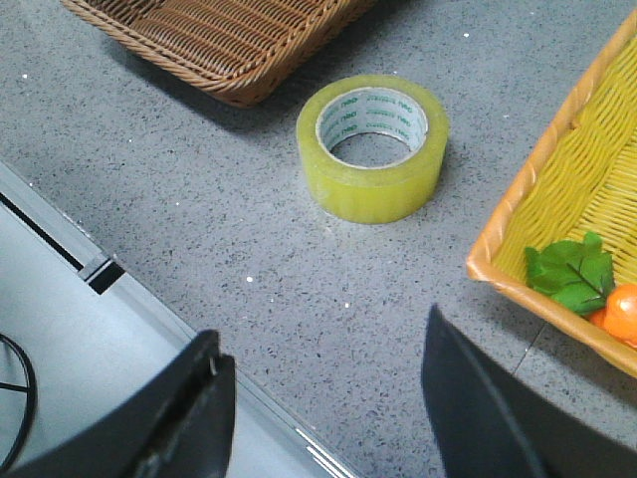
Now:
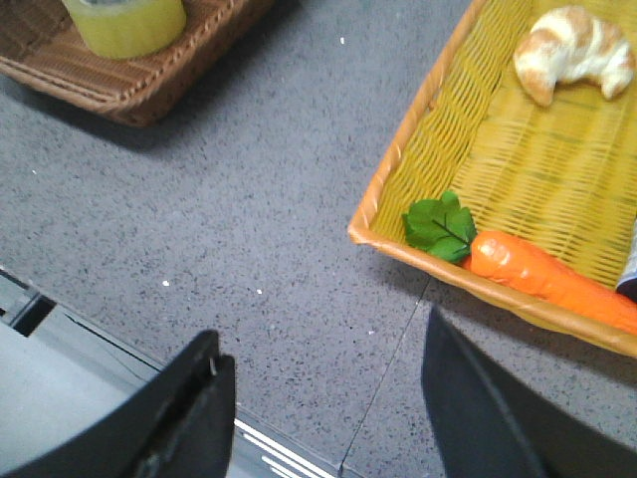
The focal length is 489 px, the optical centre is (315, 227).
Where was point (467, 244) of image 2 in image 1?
[601, 295]
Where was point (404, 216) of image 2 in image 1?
[530, 252]
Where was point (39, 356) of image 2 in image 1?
[104, 302]
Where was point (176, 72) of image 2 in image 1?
[287, 54]
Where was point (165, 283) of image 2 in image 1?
[249, 279]
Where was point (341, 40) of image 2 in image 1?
[465, 34]
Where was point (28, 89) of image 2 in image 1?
[134, 55]
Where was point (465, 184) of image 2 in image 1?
[598, 218]
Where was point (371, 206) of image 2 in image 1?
[496, 236]
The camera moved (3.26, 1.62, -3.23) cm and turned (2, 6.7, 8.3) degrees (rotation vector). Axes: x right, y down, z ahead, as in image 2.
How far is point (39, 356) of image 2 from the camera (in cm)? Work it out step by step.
Same point in image 1: (104, 302)
Lens distortion: small
With the camera's turn undone = (104, 302) rotated by (-2, -6.7, -8.3) degrees = (46, 361)
Shift in x = 46 − 39 = 7 px, too small to triangulate
Depth ≈ 130.7 cm
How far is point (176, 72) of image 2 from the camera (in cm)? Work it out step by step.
Same point in image 1: (287, 54)
Lens distortion: small
With the camera's turn undone = (287, 54) rotated by (-2, -6.7, -8.3) degrees = (206, 80)
Shift in x = 206 − 176 = 30 px
Pixels from centre = 206 − 315 = -109 px
Depth = (focal length × move right − pixels from centre × move ahead) / shift = (489 × 3.26 − (-109) × (-3.23)) / 30 = (1594.14 − 352.07) / 30 = 1242.07 / 30 = 41.4 cm
